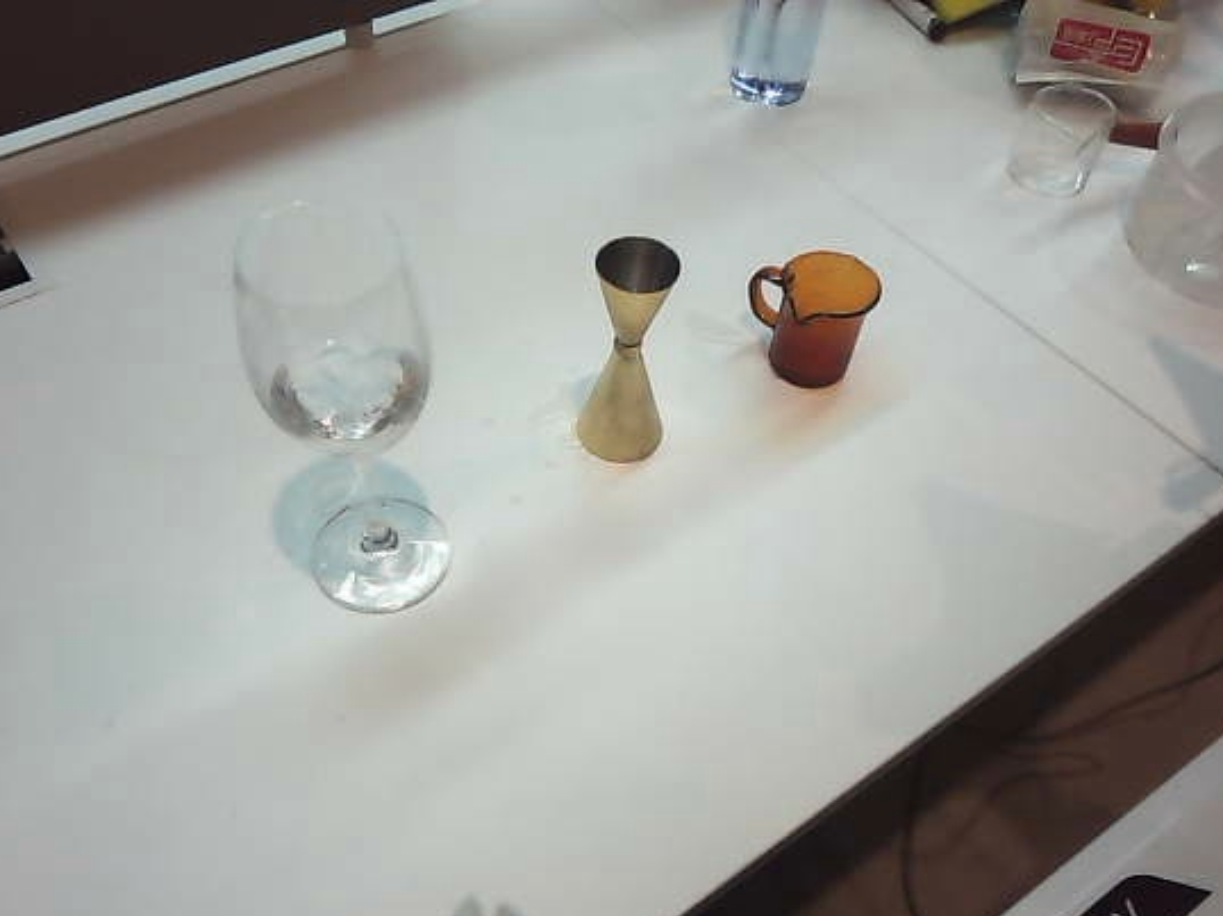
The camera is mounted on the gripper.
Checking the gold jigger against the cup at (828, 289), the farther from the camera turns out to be the cup.
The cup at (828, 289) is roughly 6 centimeters across.
